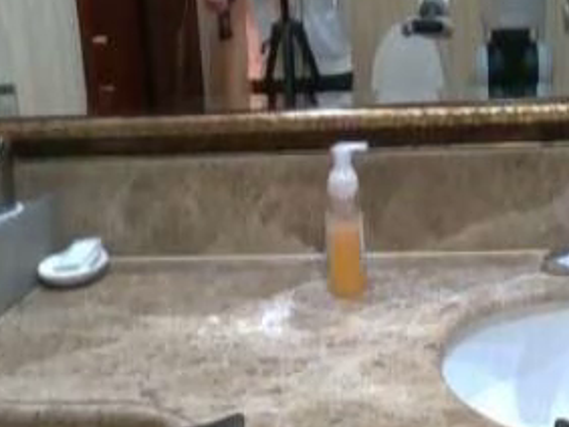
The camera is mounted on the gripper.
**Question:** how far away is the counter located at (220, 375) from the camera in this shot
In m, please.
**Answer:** ~0.763 metres.

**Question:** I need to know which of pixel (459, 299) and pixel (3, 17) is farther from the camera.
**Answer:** Pixel (3, 17).

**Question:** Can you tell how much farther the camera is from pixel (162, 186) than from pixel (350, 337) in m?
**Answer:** ~0.246 metres.

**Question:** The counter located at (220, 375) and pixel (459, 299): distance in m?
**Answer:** ~0.328 metres.

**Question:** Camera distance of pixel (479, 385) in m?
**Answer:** ~0.726 metres.

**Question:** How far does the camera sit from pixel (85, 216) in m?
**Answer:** ~1.094 metres.

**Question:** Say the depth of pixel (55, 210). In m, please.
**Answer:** ~1.084 metres.

